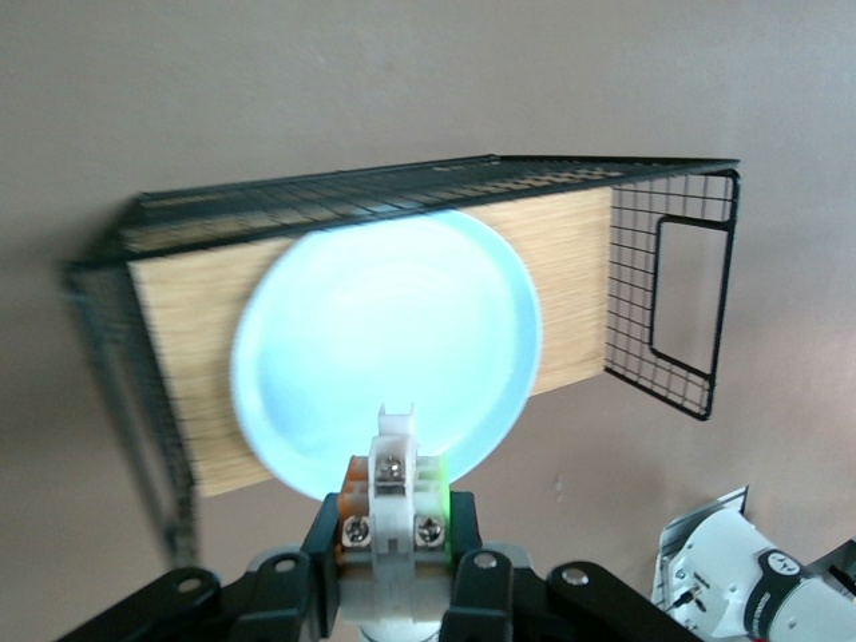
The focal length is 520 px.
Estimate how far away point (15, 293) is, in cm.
36.2
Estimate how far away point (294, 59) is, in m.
0.389
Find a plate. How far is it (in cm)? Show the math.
Pixel: (399, 313)
Edge pixels: (232, 375), (541, 334)
Size in pixels = sqrt((541 - 232)^2 + (375 - 334)^2) = 312 px
True size ≈ 18.8 cm
Distance from the camera = focal length * true size / size in pixels = 520 * 18.8 / 312 = 31.3 cm
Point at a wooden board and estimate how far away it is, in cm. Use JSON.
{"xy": [194, 293], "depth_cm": 26.1}
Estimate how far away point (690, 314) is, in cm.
66.3
